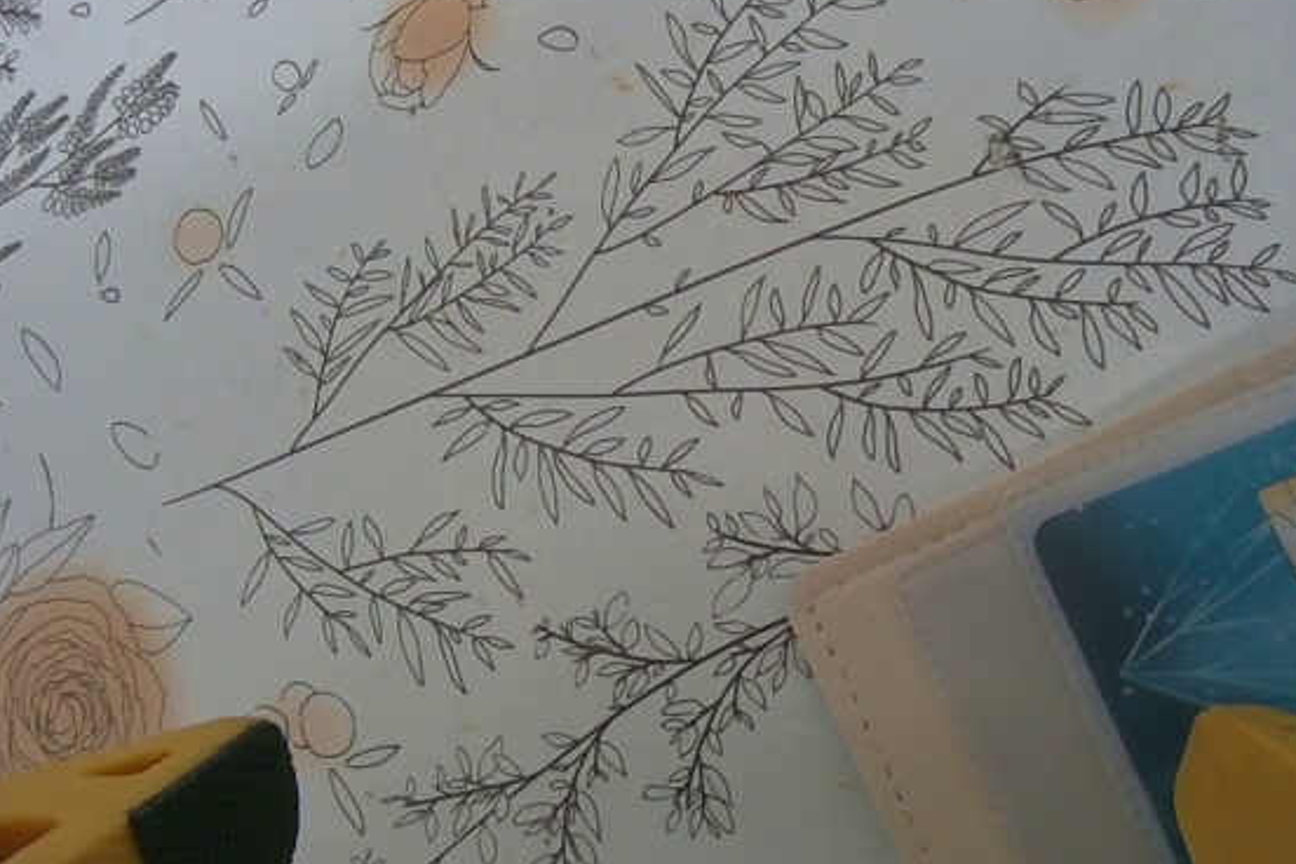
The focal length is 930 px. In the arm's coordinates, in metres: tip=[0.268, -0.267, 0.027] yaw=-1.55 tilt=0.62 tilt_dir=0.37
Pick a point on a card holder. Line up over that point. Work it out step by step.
Card holder: pixel (961, 628)
Going straight down, the gripper lands at: (776, 721)
Gap right in the picture ≈ 0.023 m
Gap up in the picture ≈ 0.012 m
Picture right, in the arm's axes = (cos(yaw), sin(yaw)) = (cos(-1.55), sin(-1.55)) = (0.021, -1.000)
Picture up, in the arm's axes = (-sin(yaw), cos(yaw)) = (1.000, 0.021)
Move = gap right * picture right + gap up * picture up = 0.023 * (0.021, -1.000) + 0.012 * (1.000, 0.021) = (0.012, -0.023) m
Goal = tip + move = (0.268, -0.267) + (0.012, -0.023) = (0.280, -0.290) m
Length of the move = sqrt(0.012^2 + (-0.023)^2) = 0.026 m
Lined up already (within 0.02 m)? 0.026 >= 0.02, so no
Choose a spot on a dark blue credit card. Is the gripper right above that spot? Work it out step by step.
Dark blue credit card: pixel (1290, 578)
Going straight down, the gripper lands at: (776, 721)
Gap right in the picture ≈ 0.058 m
Gap up in the picture ≈ 0.017 m
Picture right, in the arm's axes = (cos(yaw), sin(yaw)) = (cos(-1.55), sin(-1.55)) = (0.021, -1.000)
Picture up, in the arm's axes = (-sin(yaw), cos(yaw)) = (1.000, 0.021)
Move = gap right * picture right + gap up * picture up = 0.058 * (0.021, -1.000) + 0.017 * (1.000, 0.021) = (0.018, -0.058) m
Goal = tip + move = (0.268, -0.267) + (0.018, -0.058) = (0.286, -0.325) m
Length of the move = sqrt(0.018^2 + (-0.058)^2) = 0.061 m
Lined up (within 0.02 m)? 0.061 >= 0.02, so no
